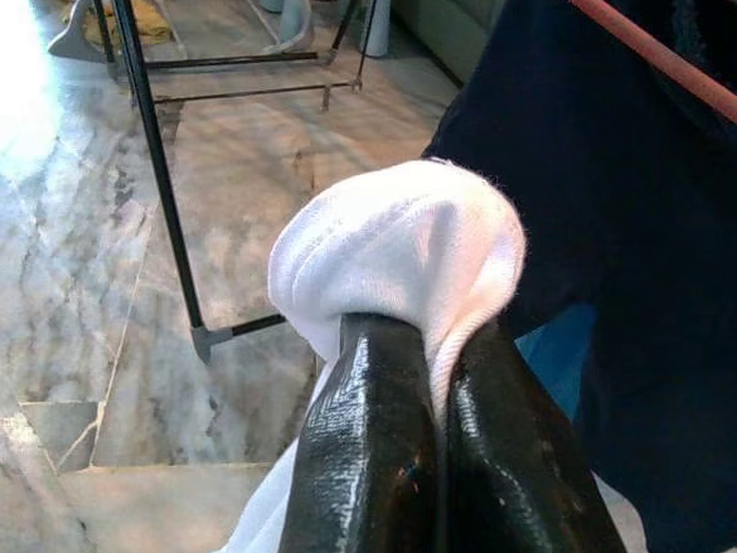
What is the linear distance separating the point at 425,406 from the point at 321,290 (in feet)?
0.094

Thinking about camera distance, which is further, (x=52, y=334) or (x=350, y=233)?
(x=52, y=334)

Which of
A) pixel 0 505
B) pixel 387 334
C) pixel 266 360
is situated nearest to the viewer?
pixel 387 334

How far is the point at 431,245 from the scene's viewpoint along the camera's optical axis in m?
0.072

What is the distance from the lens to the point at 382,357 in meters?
0.067

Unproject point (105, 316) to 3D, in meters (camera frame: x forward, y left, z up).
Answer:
(0.833, 0.423, -0.065)

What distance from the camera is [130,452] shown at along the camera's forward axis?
2.347 feet

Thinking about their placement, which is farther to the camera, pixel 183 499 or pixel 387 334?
pixel 183 499

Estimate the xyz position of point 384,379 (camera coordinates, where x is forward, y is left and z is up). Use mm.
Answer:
(64, -2, -13)

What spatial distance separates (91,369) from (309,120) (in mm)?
739

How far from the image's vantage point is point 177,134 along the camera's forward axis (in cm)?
111.3

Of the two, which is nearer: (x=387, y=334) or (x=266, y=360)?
(x=387, y=334)

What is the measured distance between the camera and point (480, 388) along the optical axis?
0.063 m

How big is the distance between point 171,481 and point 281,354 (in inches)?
9.56

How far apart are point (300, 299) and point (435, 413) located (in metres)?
0.033

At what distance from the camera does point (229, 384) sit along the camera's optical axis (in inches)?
31.47

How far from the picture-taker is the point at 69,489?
0.675 meters

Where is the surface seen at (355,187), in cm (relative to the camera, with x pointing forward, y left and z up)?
(8.1, 0.2, 1.4)

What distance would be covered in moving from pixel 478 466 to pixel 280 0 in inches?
60.76

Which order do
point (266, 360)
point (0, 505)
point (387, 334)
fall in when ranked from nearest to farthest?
1. point (387, 334)
2. point (0, 505)
3. point (266, 360)

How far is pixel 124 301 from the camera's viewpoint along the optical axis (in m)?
0.854

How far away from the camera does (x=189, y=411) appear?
765 mm

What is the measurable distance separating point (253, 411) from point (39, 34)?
1.094 metres
